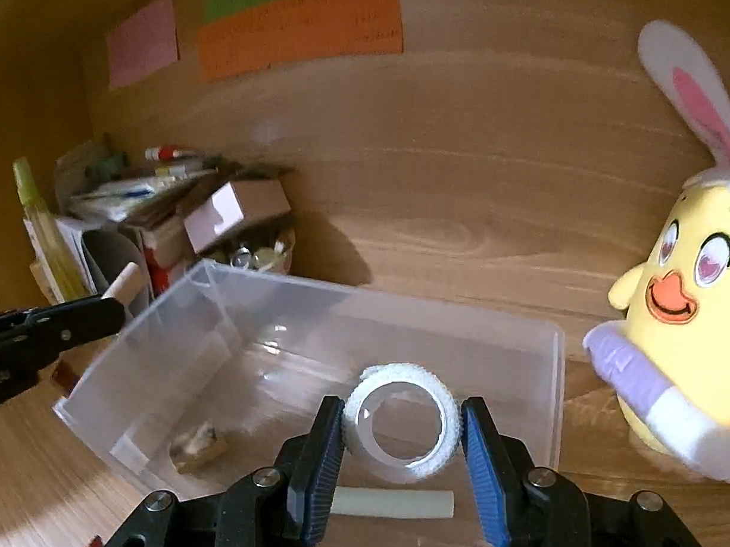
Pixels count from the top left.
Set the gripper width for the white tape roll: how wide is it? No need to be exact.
around 4 cm
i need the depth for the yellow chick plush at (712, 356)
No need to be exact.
around 13 cm
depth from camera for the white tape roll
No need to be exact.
around 12 cm
